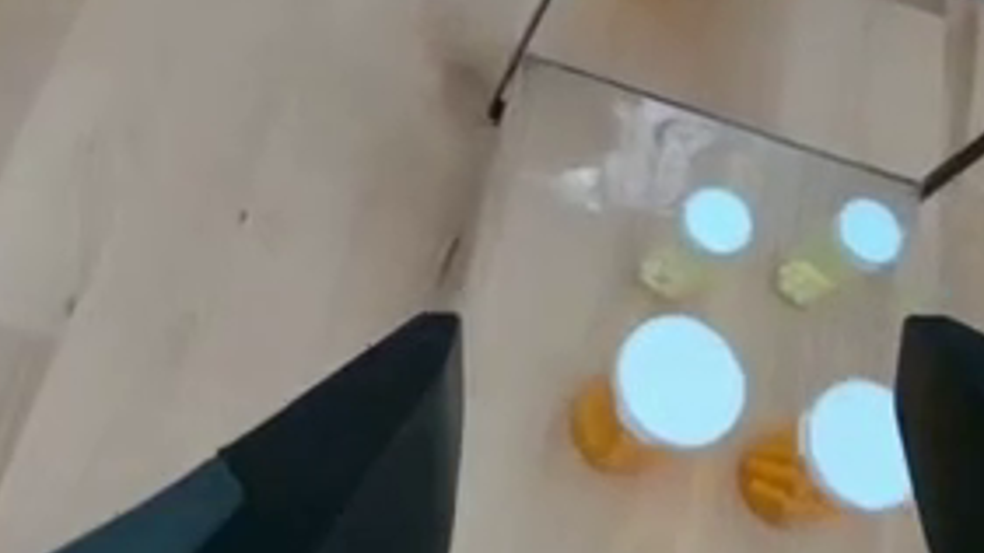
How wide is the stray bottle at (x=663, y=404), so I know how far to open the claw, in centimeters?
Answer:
~3.9 centimetres
